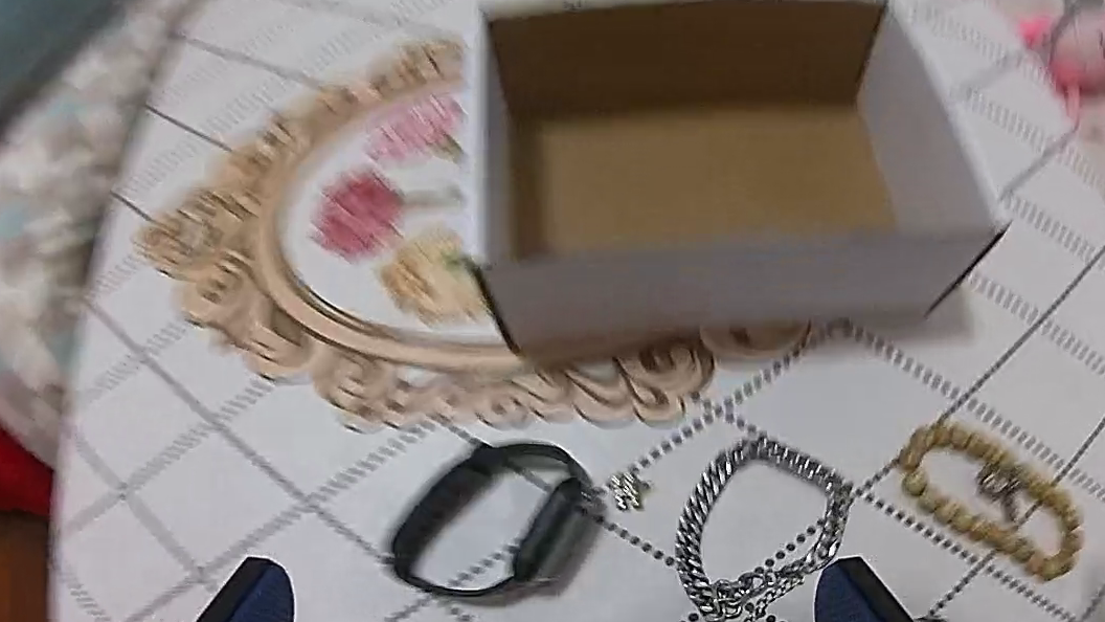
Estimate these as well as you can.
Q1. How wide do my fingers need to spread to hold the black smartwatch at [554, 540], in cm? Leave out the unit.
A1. 6.9

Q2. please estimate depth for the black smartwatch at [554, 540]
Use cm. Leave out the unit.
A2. 19.7

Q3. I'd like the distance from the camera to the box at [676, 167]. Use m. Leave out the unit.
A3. 0.261

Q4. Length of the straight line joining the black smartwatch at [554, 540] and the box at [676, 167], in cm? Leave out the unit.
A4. 16.4

